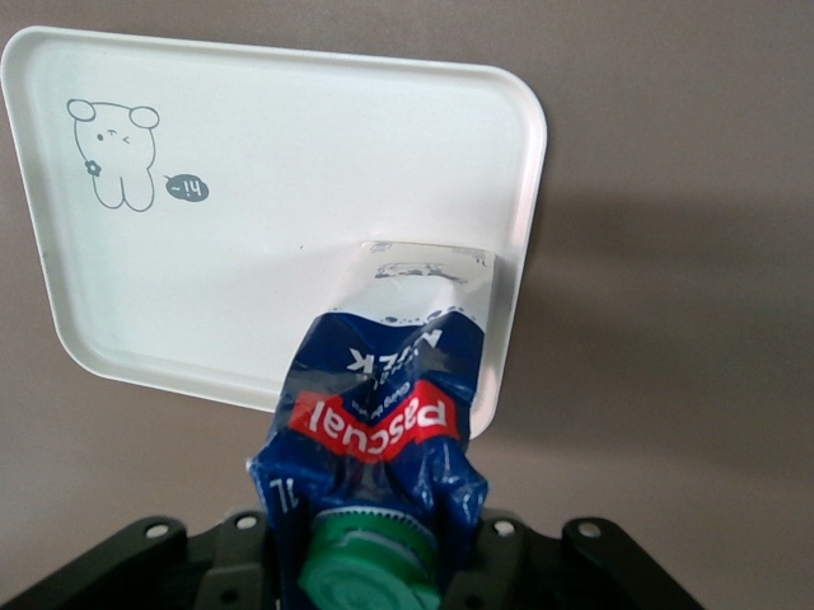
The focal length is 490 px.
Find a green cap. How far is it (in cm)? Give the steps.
Pixel: (372, 559)
Edges: (307, 558), (436, 558)
Size in pixels = 436 - 307 = 129 px
Physical size: about 2.8 cm
Distance = focal length * physical size / size in pixels = 490 * 2.8 / 129 = 10.6 cm
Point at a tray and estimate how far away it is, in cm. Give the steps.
Pixel: (207, 181)
Edges: (239, 404), (280, 50)
Size in pixels = sqrt((280 - 239)^2 + (404 - 50)^2) = 356 px
Physical size: about 22.6 cm
Distance = focal length * physical size / size in pixels = 490 * 22.6 / 356 = 31.1 cm
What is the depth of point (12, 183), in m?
0.321
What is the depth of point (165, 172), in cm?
29.5
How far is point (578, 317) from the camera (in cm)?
27.8
